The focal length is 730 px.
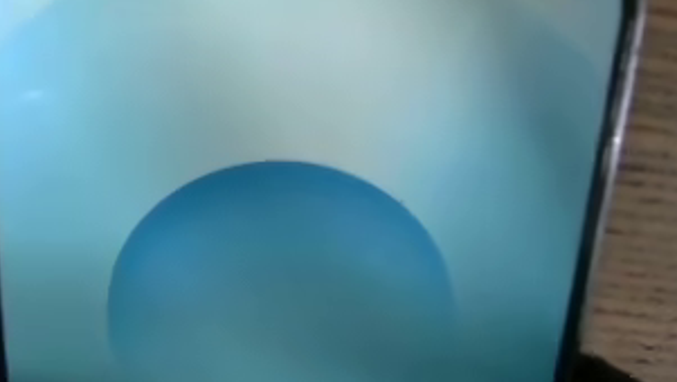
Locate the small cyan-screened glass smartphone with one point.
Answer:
[282,248]

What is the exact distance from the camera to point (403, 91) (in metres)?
0.07

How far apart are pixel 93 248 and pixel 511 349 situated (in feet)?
0.16

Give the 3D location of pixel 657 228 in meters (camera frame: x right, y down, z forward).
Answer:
(0.039, 0.004, 0.094)

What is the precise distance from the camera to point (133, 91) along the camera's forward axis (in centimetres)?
7.3

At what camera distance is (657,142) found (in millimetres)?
90

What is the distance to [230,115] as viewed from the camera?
75mm

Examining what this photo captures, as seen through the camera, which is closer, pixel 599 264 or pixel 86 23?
pixel 86 23

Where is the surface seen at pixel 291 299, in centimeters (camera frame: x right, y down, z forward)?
(-0.6, 1.2, 8.3)

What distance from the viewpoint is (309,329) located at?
84 mm

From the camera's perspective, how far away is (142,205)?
0.08 metres

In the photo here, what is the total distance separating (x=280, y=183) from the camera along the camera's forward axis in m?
0.08

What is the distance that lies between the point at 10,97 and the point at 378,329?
48mm

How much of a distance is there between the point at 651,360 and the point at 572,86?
44mm

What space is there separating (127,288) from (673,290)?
0.07 metres

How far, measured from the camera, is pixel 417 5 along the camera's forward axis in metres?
0.07

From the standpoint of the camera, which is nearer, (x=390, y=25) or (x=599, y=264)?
(x=390, y=25)

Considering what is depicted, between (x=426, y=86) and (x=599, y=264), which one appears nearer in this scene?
(x=426, y=86)
